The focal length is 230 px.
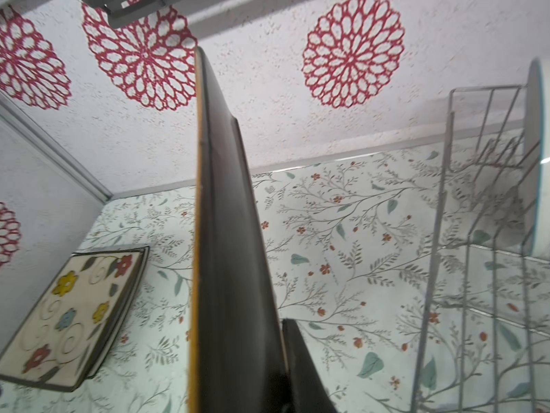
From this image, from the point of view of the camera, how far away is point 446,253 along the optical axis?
337 mm

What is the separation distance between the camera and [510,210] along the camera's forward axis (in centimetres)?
34.7

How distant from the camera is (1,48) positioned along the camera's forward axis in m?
0.41

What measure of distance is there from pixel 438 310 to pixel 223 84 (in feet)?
1.60

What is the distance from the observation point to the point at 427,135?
1.629 ft

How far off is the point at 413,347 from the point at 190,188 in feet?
1.74

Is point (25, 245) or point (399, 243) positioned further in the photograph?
point (25, 245)

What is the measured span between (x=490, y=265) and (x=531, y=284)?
0.04 metres

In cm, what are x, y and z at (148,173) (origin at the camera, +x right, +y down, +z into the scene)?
(-35.9, -8.6, 63.6)

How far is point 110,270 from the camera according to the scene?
0.44 m

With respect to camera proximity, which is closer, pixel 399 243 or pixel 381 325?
pixel 381 325

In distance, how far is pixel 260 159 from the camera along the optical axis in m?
0.58

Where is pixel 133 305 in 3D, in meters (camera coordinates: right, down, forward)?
(-0.265, 0.173, 0.424)

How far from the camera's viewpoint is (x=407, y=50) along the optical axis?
1.296 ft

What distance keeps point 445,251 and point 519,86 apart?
12.04 inches

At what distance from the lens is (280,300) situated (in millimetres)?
359

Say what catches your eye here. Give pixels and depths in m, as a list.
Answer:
- floral plate [74,314]: 0.402 m

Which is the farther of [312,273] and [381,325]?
[312,273]
